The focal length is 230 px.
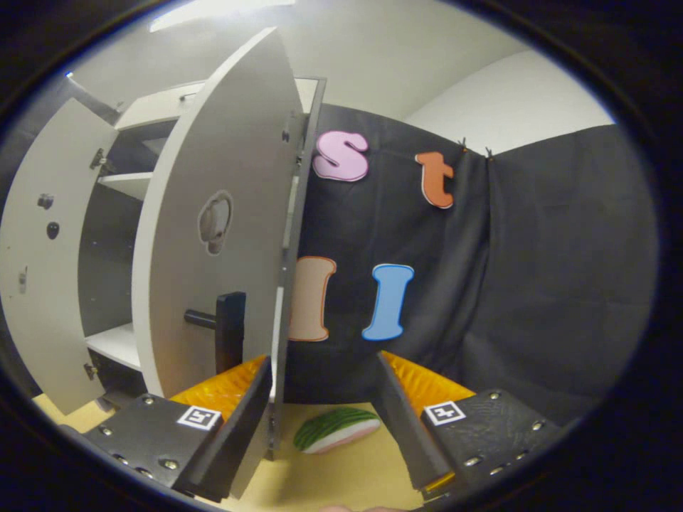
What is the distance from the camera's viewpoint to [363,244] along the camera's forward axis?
750 mm

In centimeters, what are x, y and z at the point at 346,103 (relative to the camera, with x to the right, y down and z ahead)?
(9.4, -162.8, 169.8)

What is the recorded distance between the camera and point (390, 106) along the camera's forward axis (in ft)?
5.556

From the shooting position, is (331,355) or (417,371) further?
(331,355)

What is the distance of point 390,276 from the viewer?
77.6 centimetres

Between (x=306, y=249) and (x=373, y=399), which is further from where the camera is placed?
(x=373, y=399)

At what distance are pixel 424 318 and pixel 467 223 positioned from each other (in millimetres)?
472

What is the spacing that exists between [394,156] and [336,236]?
42.5 centimetres

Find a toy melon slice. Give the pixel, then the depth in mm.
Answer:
(336, 429), 462 mm

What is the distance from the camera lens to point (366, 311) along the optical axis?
764 millimetres

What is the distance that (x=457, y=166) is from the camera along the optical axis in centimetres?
85.6

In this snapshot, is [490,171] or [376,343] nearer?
[376,343]

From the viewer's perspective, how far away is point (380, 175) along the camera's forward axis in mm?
763

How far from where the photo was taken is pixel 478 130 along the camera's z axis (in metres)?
1.013

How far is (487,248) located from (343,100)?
1.866 meters

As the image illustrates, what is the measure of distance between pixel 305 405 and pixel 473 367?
29.02 inches

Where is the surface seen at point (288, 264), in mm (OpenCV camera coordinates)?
(-81, 15, 340)

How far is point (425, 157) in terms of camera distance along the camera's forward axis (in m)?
0.814
